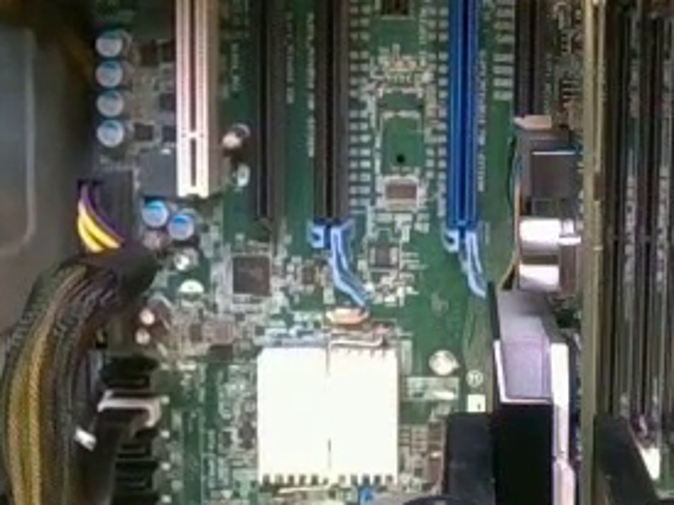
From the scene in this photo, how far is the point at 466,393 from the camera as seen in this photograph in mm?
316

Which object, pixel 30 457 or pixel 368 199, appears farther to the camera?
pixel 368 199

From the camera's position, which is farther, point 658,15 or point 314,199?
point 314,199

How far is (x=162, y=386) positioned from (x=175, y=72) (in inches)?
3.97

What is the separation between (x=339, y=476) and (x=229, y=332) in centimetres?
5.9

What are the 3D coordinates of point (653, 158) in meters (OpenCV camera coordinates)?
(0.098, -0.029, 0.291)

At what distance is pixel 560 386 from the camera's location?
14.9 centimetres

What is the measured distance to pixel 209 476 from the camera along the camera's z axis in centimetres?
33.1

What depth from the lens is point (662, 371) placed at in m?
0.305

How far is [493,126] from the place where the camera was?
0.296m

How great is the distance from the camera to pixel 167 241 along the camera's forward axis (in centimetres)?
31.2

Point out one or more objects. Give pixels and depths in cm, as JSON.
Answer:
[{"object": "board", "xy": [398, 113], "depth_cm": 30.0}]

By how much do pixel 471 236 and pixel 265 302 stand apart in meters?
0.069

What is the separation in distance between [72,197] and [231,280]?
0.180 ft

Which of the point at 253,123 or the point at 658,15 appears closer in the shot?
the point at 658,15

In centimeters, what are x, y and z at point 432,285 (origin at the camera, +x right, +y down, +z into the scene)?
(3.1, 1.0, 30.9)

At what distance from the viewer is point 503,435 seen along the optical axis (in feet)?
0.489

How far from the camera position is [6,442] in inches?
9.77
